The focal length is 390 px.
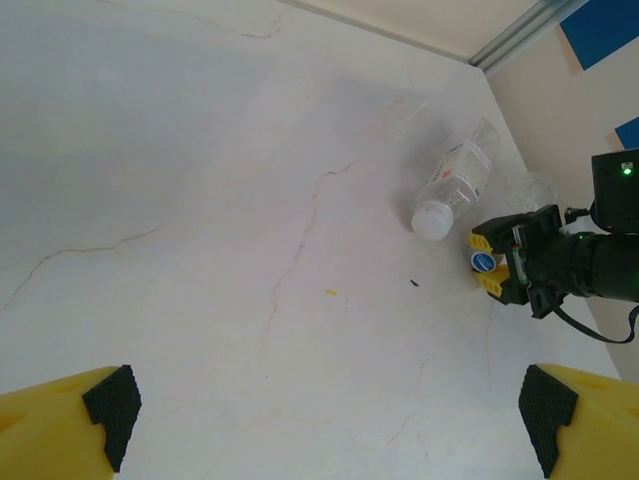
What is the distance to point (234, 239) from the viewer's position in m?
0.316

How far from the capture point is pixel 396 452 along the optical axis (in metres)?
0.327

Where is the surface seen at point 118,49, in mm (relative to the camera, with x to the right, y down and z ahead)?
(-166, -156, 320)

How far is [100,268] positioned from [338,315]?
0.190m

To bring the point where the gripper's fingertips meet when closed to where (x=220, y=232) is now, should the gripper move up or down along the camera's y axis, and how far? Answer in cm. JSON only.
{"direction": "up", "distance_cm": 4.0}

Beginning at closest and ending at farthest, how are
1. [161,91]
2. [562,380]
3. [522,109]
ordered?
1. [562,380]
2. [161,91]
3. [522,109]

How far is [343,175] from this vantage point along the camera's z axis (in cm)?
41.5

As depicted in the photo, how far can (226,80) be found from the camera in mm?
373

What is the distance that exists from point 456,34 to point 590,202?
364 millimetres

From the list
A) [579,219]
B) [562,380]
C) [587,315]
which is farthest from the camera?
[587,315]

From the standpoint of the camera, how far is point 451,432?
14.48 inches

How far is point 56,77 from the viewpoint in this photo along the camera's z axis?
28.3 cm

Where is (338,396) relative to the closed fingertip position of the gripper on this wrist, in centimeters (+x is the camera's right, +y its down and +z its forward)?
(1.4, 9.2, 22.3)

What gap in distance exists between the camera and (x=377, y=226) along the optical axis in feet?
1.360

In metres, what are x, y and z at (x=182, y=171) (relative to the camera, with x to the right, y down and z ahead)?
(-0.110, -0.054, 0.312)

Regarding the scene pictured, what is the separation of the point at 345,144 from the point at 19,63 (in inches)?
11.41

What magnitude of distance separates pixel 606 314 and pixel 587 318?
0.201 ft

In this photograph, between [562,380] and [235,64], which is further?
[235,64]

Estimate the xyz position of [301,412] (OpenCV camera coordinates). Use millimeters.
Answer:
(-14, 130, 294)

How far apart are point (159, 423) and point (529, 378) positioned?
0.743 ft

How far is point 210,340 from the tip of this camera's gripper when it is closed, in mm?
203

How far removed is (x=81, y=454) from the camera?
0.075 meters

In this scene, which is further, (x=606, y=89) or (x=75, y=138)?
(x=606, y=89)

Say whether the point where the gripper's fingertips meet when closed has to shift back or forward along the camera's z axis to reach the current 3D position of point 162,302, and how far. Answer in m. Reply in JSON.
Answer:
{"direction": "forward", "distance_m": 0.174}

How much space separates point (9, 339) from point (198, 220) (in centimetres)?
13.7

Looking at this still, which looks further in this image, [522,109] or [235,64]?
[522,109]

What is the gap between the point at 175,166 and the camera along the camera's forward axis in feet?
1.017
